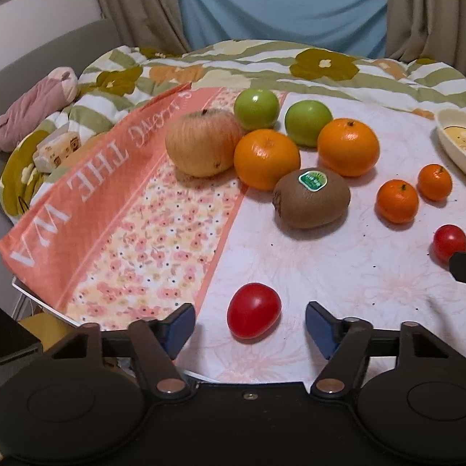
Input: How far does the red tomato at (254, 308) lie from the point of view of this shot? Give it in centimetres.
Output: 15.5
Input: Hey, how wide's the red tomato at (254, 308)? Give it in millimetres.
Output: 35
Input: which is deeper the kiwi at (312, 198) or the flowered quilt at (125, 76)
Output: flowered quilt
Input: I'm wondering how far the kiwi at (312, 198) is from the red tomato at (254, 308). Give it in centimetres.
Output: 8.7
